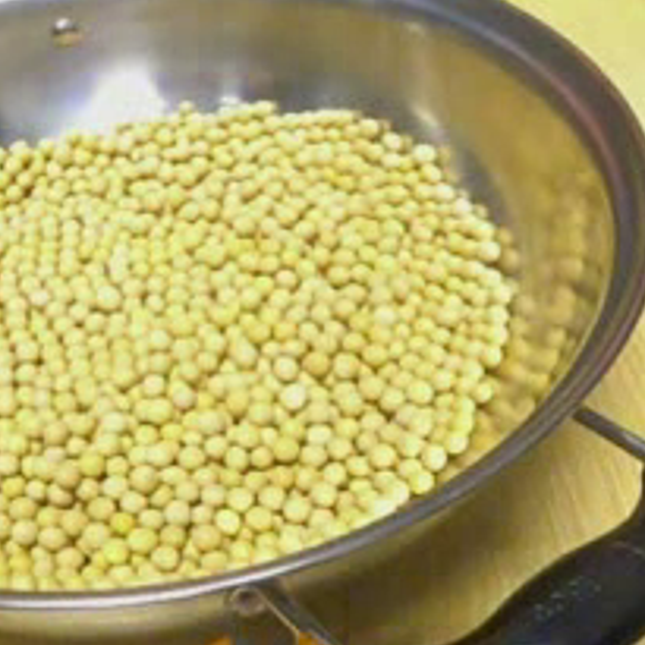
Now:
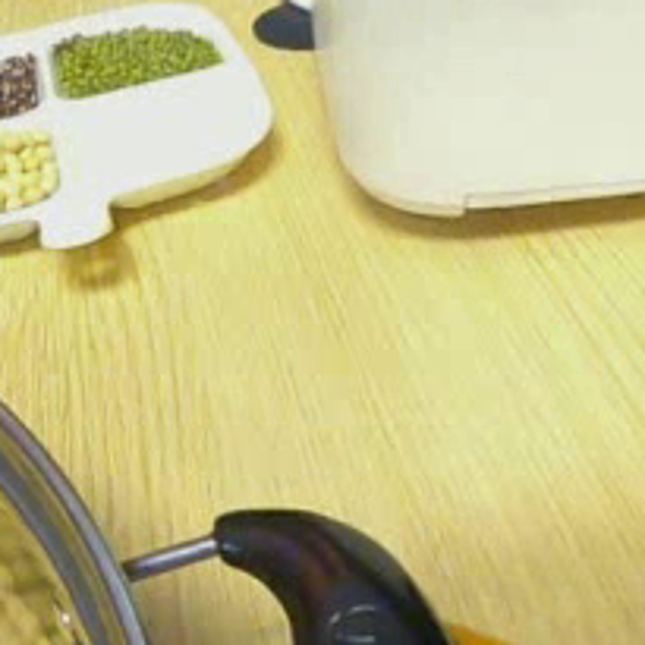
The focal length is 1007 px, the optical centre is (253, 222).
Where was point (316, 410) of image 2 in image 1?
[635, 82]
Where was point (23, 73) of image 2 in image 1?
out of view
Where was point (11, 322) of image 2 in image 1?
hidden
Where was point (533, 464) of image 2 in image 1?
out of view
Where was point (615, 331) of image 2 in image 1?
out of view
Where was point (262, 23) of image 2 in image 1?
out of view
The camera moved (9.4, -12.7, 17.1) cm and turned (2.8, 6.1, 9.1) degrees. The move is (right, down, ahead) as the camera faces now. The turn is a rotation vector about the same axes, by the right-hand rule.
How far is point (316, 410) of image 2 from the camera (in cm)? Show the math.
In image 1: (635, 82)
Lens distortion: too large to triangulate
Depth by eye ≈ 26.2 cm
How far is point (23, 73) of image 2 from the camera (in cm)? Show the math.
In image 1: out of view, so can't triangulate
Depth by eye ≈ 43.9 cm
